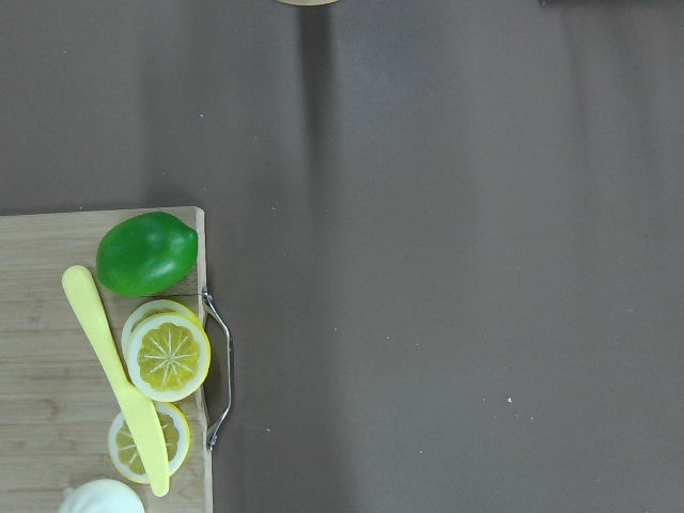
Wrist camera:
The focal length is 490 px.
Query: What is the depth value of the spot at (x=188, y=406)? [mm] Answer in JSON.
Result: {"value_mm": 352}
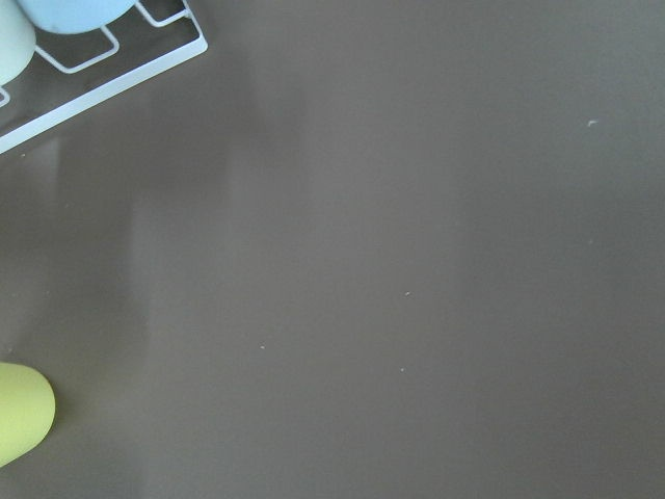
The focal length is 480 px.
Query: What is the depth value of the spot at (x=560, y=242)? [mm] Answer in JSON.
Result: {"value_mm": 315}
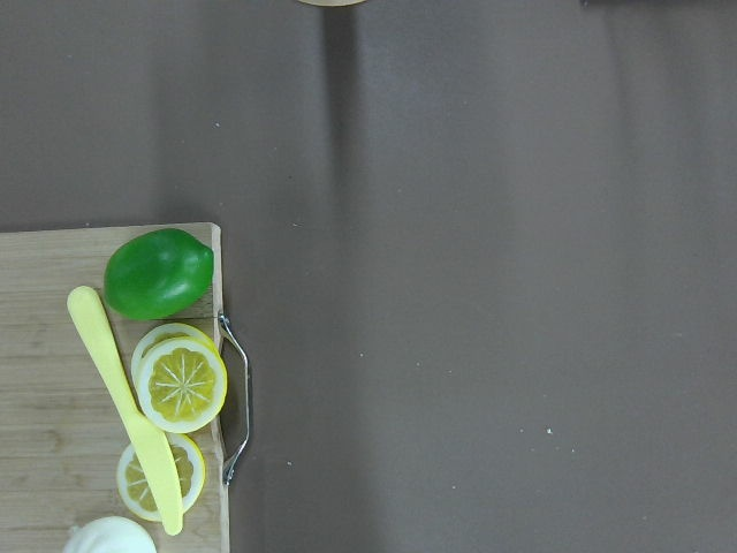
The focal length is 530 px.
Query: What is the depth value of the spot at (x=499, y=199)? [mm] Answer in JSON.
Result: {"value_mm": 368}
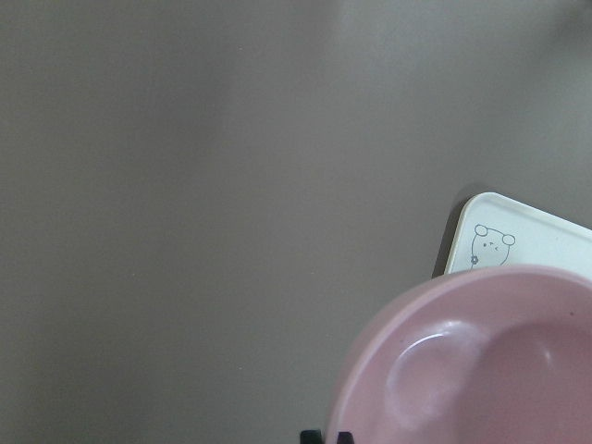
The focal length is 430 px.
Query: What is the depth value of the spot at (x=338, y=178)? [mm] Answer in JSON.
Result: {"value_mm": 416}
